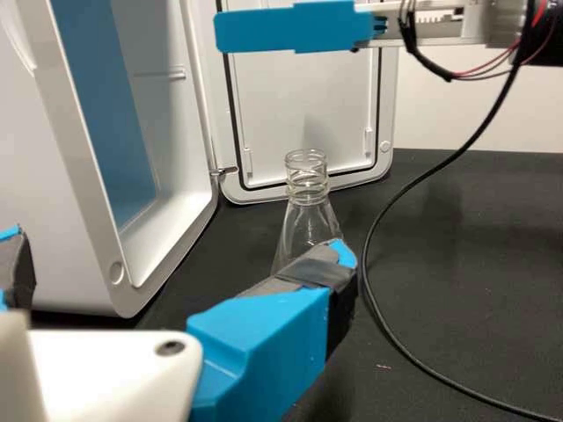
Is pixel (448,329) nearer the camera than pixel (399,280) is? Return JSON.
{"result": true}
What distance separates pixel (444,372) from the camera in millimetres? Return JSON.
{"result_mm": 279}
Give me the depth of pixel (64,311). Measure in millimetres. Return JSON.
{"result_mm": 337}
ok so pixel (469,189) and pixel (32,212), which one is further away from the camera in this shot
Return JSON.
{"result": "pixel (469,189)"}
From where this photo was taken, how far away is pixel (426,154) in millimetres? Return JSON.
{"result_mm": 684}
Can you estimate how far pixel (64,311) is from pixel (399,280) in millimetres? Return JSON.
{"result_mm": 299}
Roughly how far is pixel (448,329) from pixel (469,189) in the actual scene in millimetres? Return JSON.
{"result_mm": 288}
